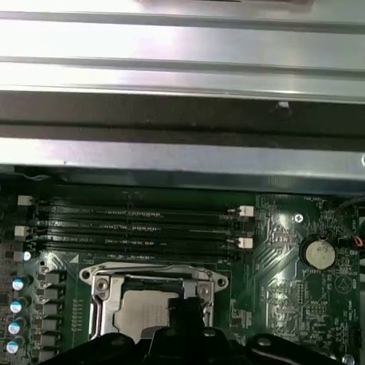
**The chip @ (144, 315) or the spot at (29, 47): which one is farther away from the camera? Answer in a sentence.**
Measured from the camera, the farther of the chip @ (144, 315) and the spot at (29, 47) is the spot at (29, 47).

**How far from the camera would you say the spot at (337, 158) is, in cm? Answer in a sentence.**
Measured from the camera, the spot at (337, 158) is 7.7 centimeters away.

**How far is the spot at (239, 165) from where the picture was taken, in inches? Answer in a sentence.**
The range from the camera to the spot at (239, 165) is 3.0 inches.

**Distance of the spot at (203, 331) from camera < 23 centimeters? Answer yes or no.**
Yes.

